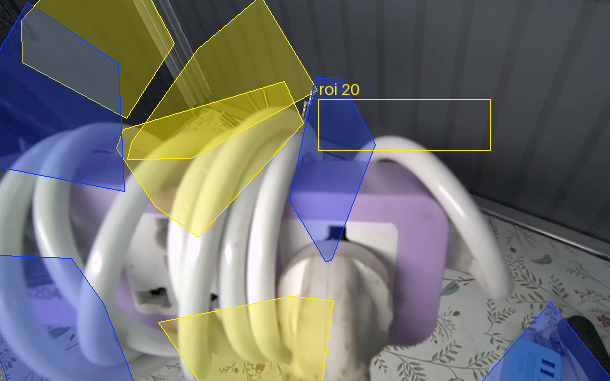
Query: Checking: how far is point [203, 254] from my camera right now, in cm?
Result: Close to 7.6cm.
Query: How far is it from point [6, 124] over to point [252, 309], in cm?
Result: It comes to 13.2cm.
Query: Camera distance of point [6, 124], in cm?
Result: It's roughly 14.7cm from the lens.
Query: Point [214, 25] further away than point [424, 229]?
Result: yes
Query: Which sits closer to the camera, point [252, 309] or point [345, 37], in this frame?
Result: Point [252, 309] is nearer the lens.
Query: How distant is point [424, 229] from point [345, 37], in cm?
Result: Just about 46.0cm.
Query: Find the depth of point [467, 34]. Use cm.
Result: I'd say 37.3cm.
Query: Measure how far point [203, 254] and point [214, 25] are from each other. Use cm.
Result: Best guess: 66.8cm.
